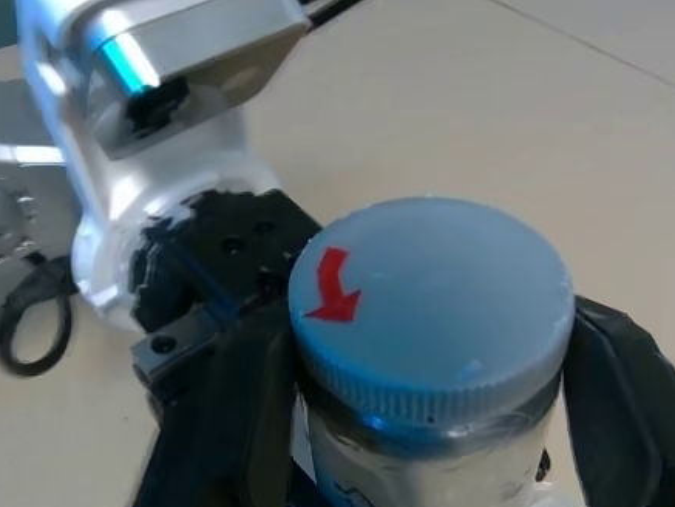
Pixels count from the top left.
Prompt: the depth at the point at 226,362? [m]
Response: Roughly 0.101 metres.

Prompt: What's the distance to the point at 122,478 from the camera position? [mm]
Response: It's roughly 277 millimetres from the lens.

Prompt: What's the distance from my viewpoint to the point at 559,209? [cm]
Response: Around 40.2 centimetres.

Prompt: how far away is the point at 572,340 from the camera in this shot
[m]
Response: Somewhere near 0.115 metres.

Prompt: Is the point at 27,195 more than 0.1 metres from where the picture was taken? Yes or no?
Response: Yes.

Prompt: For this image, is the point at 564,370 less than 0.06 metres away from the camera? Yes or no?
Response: No.

